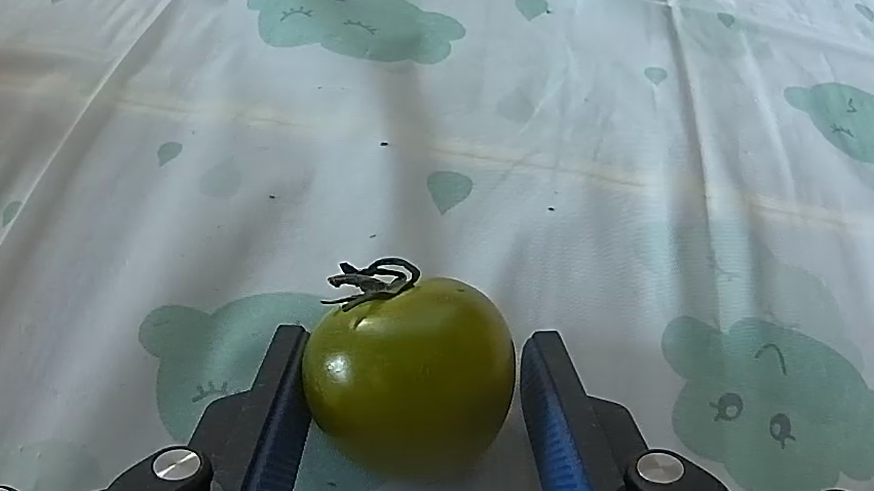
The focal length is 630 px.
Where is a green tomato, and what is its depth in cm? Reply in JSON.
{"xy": [409, 378], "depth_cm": 9.6}
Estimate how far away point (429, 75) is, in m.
0.186
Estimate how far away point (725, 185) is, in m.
0.161
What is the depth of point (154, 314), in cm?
13.3
